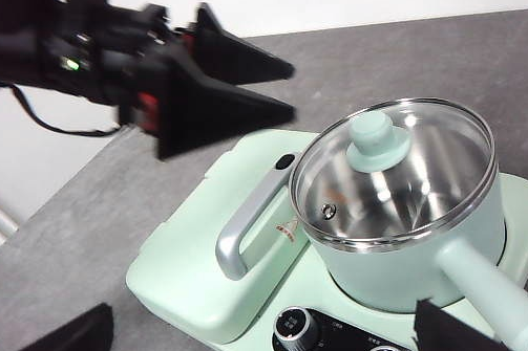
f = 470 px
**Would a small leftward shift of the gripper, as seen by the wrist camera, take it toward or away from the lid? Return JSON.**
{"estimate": "away from"}

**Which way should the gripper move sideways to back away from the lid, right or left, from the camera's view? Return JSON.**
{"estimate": "left"}

